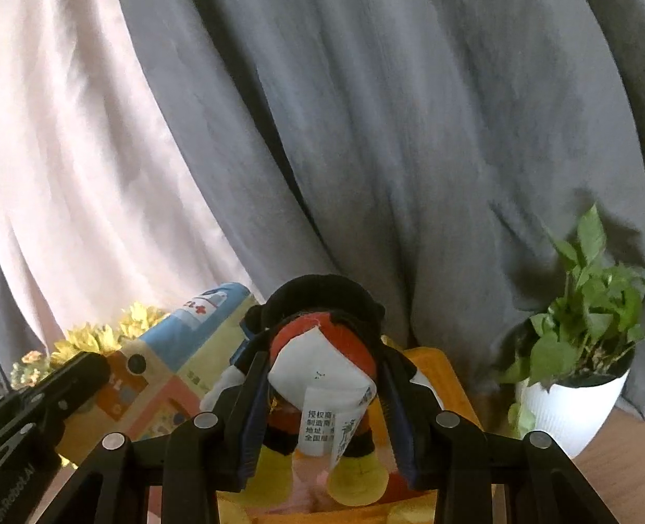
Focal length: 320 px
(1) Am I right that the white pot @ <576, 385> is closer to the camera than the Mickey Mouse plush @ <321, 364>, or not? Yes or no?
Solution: no
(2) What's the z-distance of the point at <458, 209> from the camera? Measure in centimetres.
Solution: It's 27.9 centimetres away.
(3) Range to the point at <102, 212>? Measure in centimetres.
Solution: 36.6 centimetres, roughly.
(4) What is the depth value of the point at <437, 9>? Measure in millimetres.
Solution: About 251 millimetres from the camera.
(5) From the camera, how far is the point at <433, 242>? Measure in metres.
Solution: Looks like 0.297 metres.
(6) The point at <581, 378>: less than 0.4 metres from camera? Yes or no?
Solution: yes
